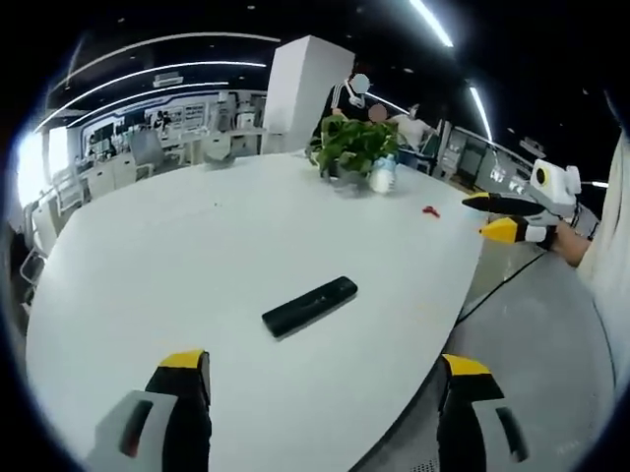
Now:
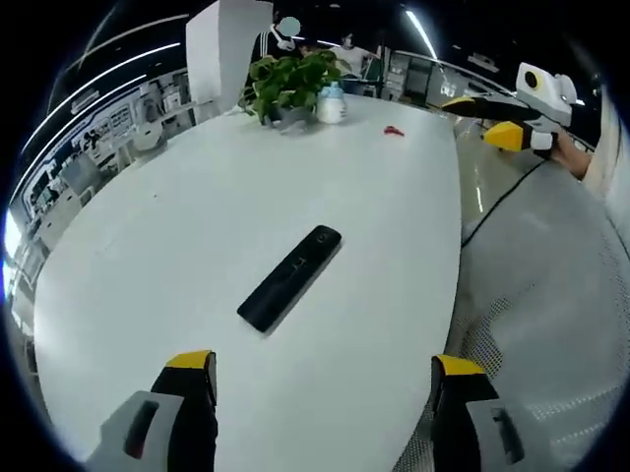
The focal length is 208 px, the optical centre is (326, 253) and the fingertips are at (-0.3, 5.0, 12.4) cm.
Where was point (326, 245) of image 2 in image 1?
[344, 292]
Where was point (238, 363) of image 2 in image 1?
[249, 357]
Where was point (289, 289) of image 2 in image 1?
[307, 314]
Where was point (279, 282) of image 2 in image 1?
[300, 307]
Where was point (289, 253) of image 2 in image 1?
[314, 289]
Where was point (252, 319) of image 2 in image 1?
[272, 324]
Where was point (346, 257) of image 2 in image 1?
[358, 304]
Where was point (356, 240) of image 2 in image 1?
[370, 295]
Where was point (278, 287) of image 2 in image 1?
[298, 309]
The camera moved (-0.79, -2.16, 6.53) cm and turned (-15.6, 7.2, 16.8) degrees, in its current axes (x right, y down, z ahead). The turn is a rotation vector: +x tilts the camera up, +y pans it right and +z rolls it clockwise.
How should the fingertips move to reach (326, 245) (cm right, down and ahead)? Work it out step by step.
Match in image 1: (344, 292)
Lens distortion: too large to triangulate
Depth by eye ≈ 24.4 cm
Right of the camera = (x − centre x) × depth / focal length = (326 − 326) × 24.4 / 208 = 0.0 cm
Down from the camera = (y − centre y) × depth / focal length = (245 − 253) × 24.4 / 208 = -0.9 cm
Offset = (right, down, depth) − fingertips = (0.0, -0.9, 24.4) − (-0.3, 5.0, 12.4) = (0.3, -5.9, 12.0) cm
Between the fingers? no
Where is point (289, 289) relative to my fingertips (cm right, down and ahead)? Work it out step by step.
Match in image 1: (307, 314)
Lens distortion: small
Corrected for the turn = (307, 314) rotated by (15.6, -7.2, -16.8) degrees = (292, 263)
Disparity in y = 263 − 289 = -26 px
Pixels from centre = 263 − 253 = 10 px
Depth = (focal length × move down − pixels from centre × move ahead) / disparity = (208 × (-2.16) − 10 × 6.53) / (-26) = (-449.28 − 65.3) / (-26) = -514.58 / (-26) = 19.8 cm
Right of the camera = (x − centre x) × depth / focal length = (289 − 326) × 19.8 / 208 = -3.5 cm
Down from the camera = (y − centre y) × depth / focal length = (289 − 253) × 19.8 / 208 = 3.4 cm
Offset = (right, down, depth) − fingertips = (-3.5, 3.4, 19.8) − (-0.3, 5.0, 12.4) = (-3.2, -1.6, 7.4) cm
Between the fingers? no
